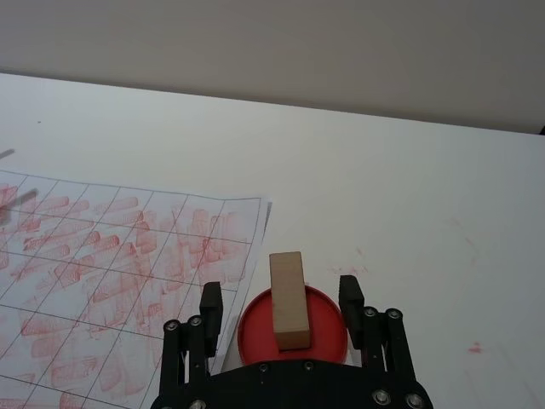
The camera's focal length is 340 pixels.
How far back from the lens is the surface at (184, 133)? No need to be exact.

around 33 centimetres

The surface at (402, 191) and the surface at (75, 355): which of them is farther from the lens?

the surface at (402, 191)

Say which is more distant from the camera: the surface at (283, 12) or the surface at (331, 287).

the surface at (283, 12)

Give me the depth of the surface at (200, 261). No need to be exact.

around 25 centimetres

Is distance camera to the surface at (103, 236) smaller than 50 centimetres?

yes

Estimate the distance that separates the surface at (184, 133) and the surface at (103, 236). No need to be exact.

around 12 centimetres

